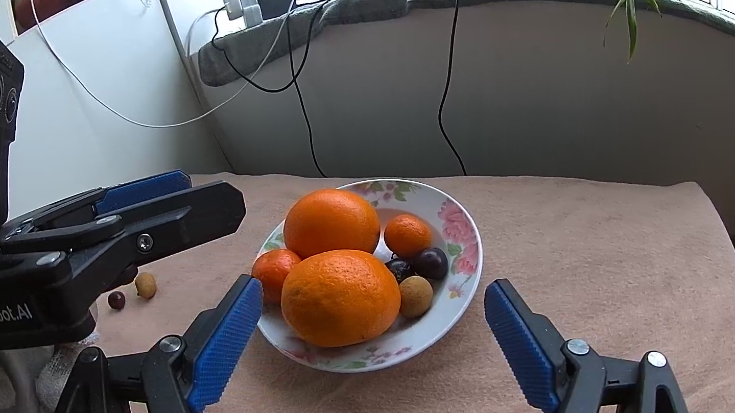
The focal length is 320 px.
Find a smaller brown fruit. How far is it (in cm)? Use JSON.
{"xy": [416, 291], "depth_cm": 19.6}
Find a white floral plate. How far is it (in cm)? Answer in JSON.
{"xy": [455, 234], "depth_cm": 23.2}
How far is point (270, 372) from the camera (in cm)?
19.5
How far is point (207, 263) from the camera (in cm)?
30.5
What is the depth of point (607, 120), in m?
0.339
